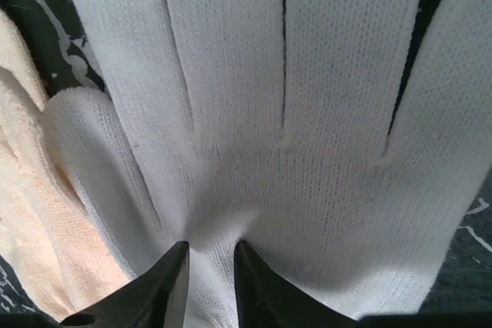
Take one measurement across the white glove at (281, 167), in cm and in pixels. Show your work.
Real span ≈ 12.1 cm
Edge pixels: (65, 167), (488, 167)
Apparent span = 488 - 65 = 423 px
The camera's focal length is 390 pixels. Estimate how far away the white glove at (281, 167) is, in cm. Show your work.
Distance from the camera = focal length * real span / apparent span = 390 * 12.1 / 423 = 11.2 cm
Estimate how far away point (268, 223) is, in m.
0.130
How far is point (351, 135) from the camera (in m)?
0.099
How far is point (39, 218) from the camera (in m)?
0.180
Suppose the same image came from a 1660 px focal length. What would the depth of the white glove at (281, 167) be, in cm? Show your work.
Distance from the camera = focal length * real span / apparent span = 1660 * 12.1 / 423 = 47.5 cm
